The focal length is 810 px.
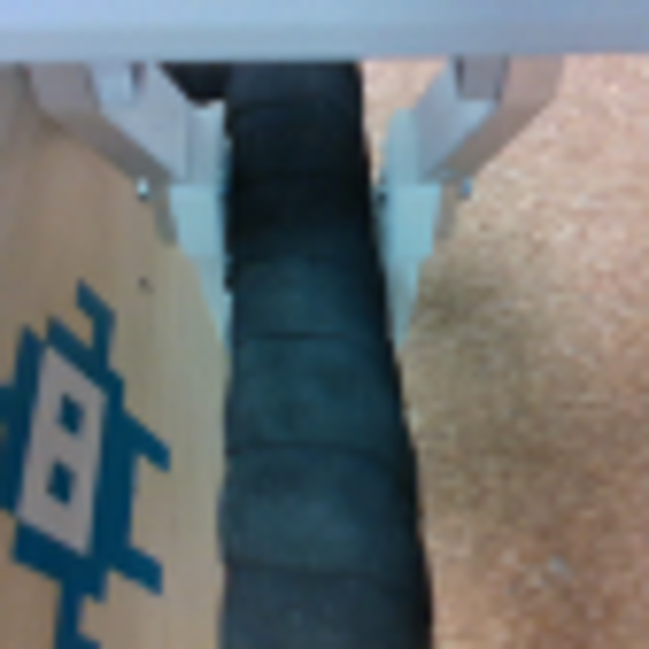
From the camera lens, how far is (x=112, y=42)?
83 millimetres

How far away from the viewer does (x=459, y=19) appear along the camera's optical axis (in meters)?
0.084

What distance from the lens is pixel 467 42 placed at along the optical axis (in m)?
0.085

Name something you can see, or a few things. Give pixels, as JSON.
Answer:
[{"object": "drawer", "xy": [96, 428]}]

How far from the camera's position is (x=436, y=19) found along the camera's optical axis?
0.276 feet

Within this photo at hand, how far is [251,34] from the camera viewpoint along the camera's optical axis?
0.272ft

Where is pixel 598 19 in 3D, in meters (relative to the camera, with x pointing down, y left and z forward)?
(-0.032, -0.028, 0.086)

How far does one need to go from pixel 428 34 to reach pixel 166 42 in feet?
0.088

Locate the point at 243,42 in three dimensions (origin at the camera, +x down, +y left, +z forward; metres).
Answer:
(-0.029, 0.009, 0.083)

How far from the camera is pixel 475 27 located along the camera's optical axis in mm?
85

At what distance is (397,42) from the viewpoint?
84 millimetres

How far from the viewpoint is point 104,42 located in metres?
0.083
